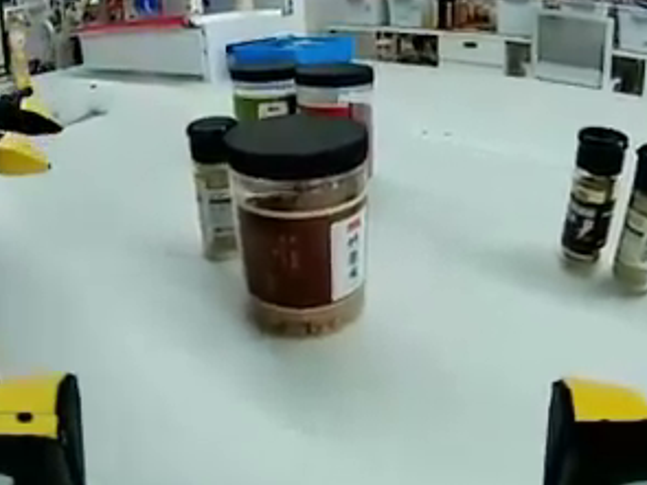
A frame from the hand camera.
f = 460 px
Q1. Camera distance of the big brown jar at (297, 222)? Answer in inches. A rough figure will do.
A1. 10 inches

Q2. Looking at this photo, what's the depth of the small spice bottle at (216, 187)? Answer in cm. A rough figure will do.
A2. 34 centimeters

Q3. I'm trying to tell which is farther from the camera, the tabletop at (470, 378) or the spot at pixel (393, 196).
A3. The spot at pixel (393, 196)

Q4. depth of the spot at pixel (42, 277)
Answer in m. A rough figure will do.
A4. 0.34 meters

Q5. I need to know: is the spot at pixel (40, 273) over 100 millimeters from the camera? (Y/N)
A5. Y

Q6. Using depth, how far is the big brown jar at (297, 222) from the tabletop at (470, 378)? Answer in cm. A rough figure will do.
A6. 13 centimeters

